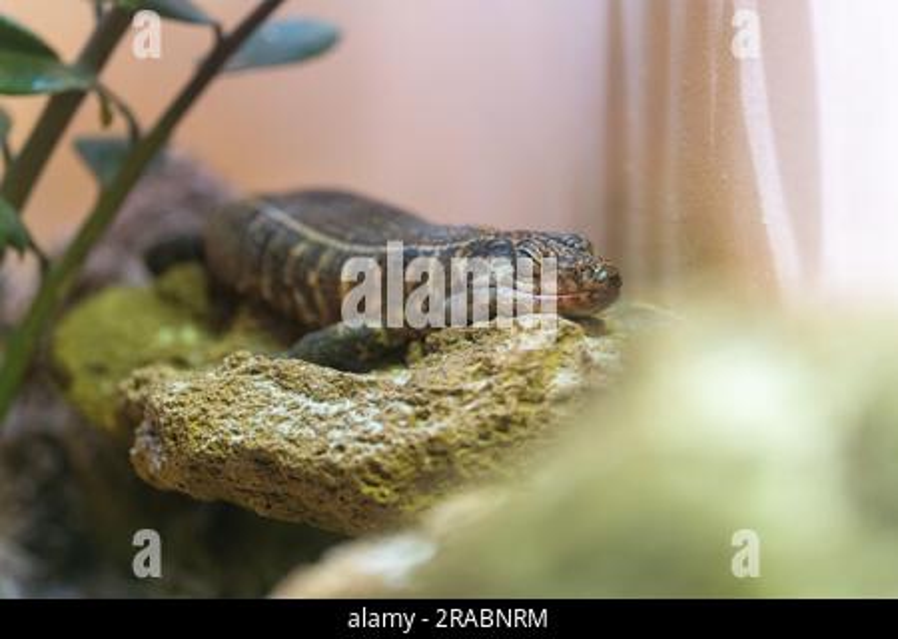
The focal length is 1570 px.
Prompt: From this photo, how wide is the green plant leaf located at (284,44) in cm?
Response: 2.4 centimeters

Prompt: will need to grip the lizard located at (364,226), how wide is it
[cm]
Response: 8.1 centimeters

